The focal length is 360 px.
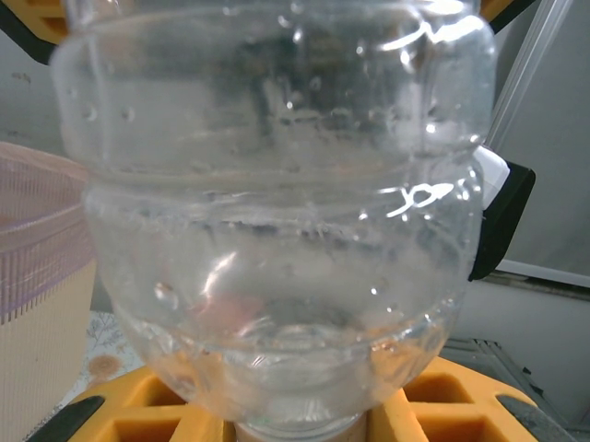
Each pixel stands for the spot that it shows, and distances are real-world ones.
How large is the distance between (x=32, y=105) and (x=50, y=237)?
0.406 m

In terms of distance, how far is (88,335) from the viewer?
0.603m

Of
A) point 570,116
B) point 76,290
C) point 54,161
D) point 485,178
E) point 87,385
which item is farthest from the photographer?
point 570,116

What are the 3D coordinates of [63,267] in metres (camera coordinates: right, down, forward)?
(-0.244, 0.049, 0.385)

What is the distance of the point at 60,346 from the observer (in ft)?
1.441

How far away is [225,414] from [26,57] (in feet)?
2.423

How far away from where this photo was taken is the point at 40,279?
355 millimetres

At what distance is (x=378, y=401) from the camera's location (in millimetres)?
60

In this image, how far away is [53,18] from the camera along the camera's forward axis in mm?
76

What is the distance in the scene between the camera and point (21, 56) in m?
0.587

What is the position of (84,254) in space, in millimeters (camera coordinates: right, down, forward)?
(-240, 39, 418)

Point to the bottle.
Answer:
(277, 230)

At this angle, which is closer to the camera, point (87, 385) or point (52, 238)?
point (52, 238)

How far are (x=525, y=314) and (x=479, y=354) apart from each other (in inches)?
6.50

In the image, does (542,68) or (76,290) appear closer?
(76,290)

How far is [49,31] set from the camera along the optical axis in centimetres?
7.9

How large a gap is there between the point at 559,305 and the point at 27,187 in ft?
3.683

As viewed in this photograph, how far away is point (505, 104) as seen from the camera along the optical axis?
656 mm
